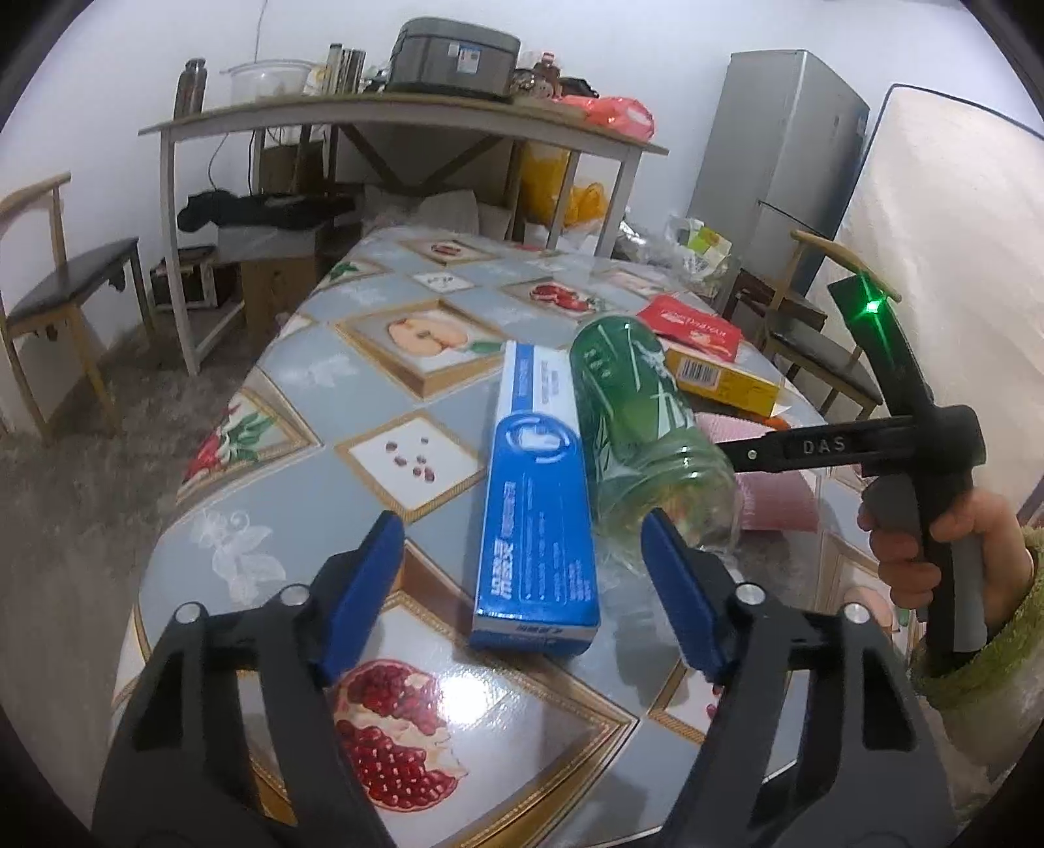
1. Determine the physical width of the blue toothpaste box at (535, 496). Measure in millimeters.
46 millimeters.
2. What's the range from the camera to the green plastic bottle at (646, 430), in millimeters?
186 millimeters.
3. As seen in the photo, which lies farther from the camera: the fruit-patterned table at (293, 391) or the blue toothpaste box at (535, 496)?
The fruit-patterned table.
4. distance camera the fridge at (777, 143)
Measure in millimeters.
1219 millimeters.
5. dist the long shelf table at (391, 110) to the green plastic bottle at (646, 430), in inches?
30.5 inches.
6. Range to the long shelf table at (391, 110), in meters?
0.574 meters.
